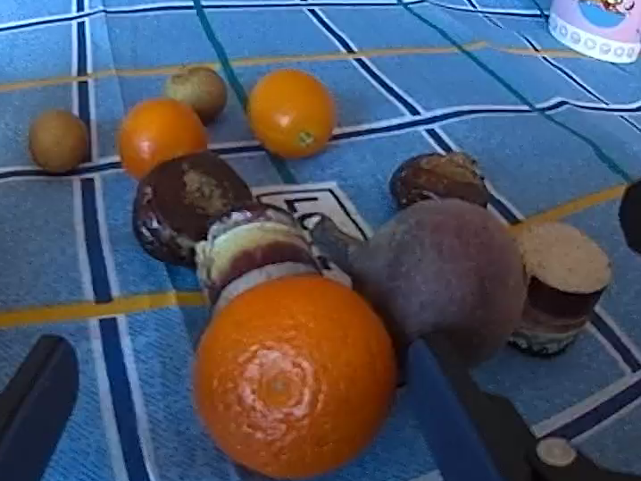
Can I get the width of the orange @ (x=294, y=374)?
Answer:
Somewhere near 4.5 centimetres.
What's the distance to the orange @ (x=294, y=374) from the camera position?
Answer:
Approximately 10.7 centimetres.
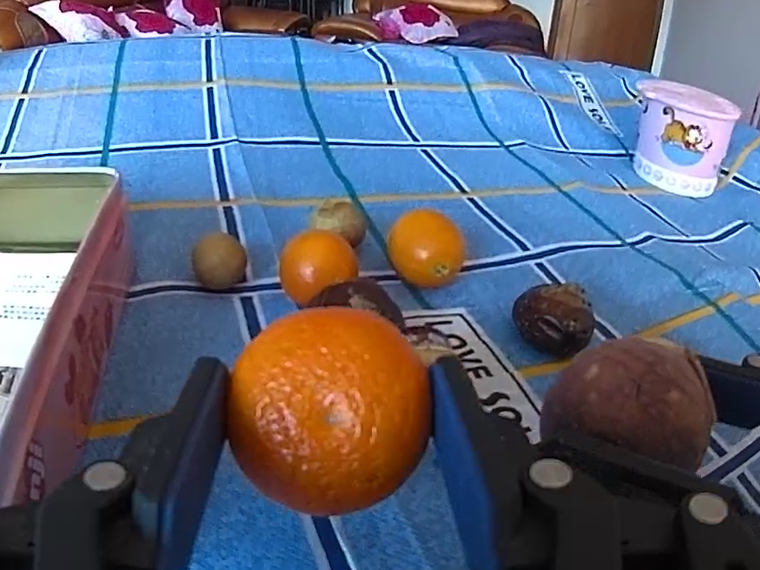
What's the distance to the pink cartoon cup @ (x=683, y=135) from the camera position?
Answer:
Approximately 38.4 centimetres.
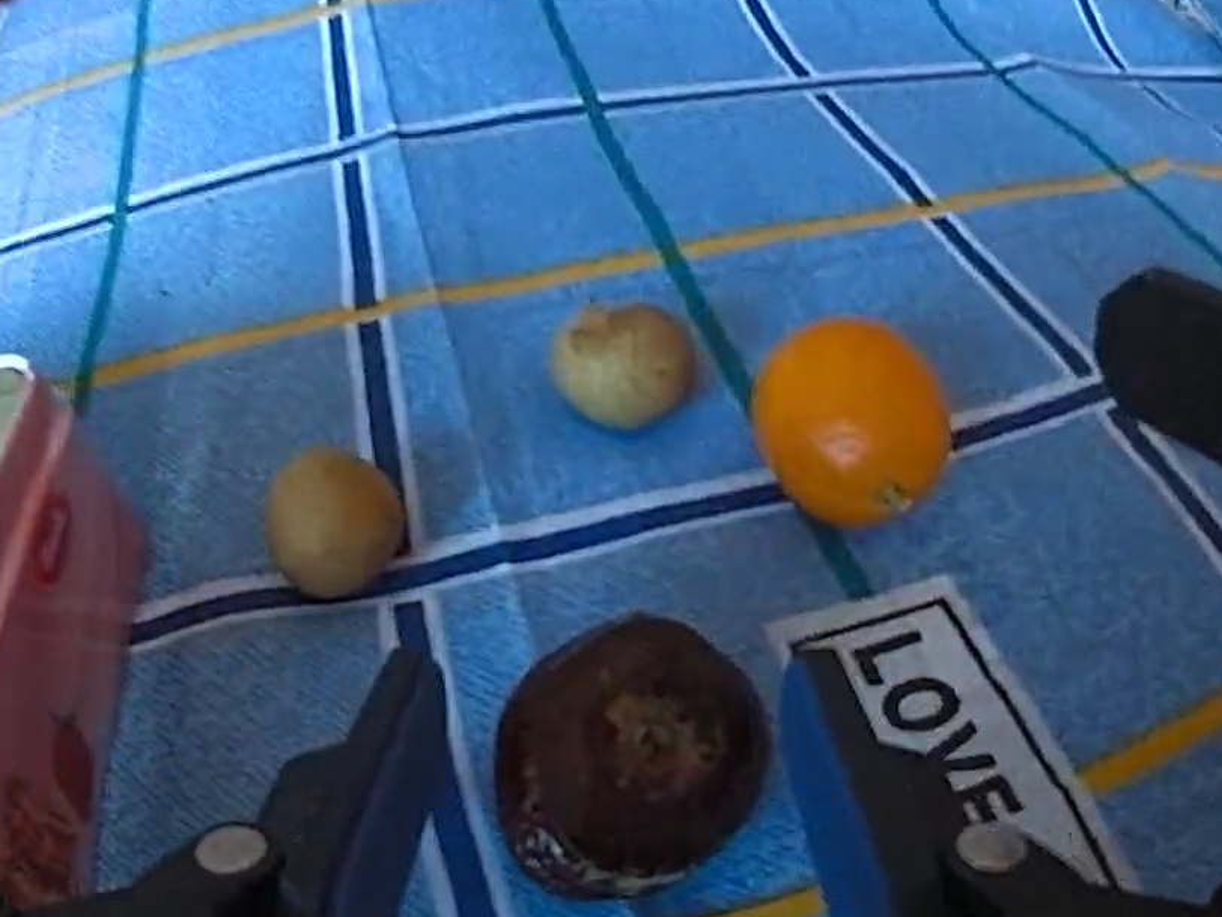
What's the distance to the orange @ (x=851, y=407) from the camera position?
Answer:
Approximately 15.4 centimetres.
